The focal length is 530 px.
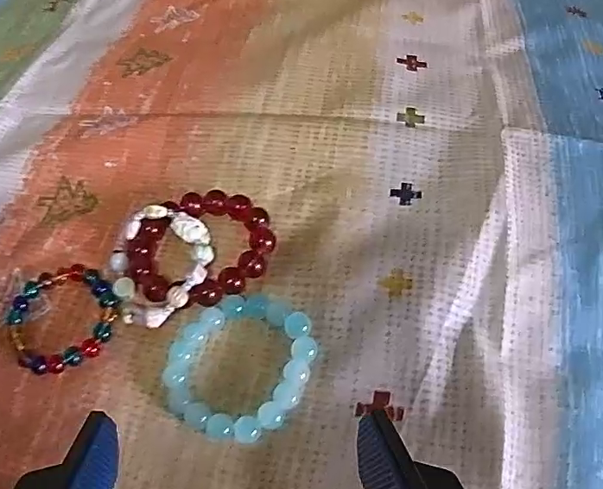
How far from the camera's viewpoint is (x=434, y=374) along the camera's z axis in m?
0.219

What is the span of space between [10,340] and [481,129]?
11.28 inches

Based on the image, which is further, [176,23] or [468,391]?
[176,23]

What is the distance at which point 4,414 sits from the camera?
0.217m

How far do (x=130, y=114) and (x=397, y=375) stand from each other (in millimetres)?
238

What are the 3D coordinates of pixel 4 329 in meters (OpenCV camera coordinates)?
(-0.154, 0.042, 0.244)

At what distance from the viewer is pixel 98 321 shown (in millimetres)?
244

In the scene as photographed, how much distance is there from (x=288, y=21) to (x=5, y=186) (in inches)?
9.25

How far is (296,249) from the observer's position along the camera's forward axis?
0.854ft

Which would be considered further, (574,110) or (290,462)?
(574,110)

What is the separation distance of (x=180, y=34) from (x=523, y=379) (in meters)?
0.337

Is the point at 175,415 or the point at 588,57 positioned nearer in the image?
the point at 175,415

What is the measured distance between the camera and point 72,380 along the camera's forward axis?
0.226 metres

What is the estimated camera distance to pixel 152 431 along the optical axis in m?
0.211

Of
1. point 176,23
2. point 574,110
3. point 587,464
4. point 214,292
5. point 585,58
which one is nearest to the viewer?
point 587,464

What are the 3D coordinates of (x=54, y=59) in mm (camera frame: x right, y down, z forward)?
(-197, -157, 385)

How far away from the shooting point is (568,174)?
27.4 cm

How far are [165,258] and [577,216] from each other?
218mm

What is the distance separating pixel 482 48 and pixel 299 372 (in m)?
0.265

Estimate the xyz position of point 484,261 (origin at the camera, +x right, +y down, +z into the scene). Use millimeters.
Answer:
(88, 7, 247)

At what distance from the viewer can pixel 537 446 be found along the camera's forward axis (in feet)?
0.645

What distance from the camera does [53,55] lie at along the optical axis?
0.388 meters

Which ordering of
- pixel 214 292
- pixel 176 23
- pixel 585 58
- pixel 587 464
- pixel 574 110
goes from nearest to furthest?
1. pixel 587 464
2. pixel 214 292
3. pixel 574 110
4. pixel 585 58
5. pixel 176 23
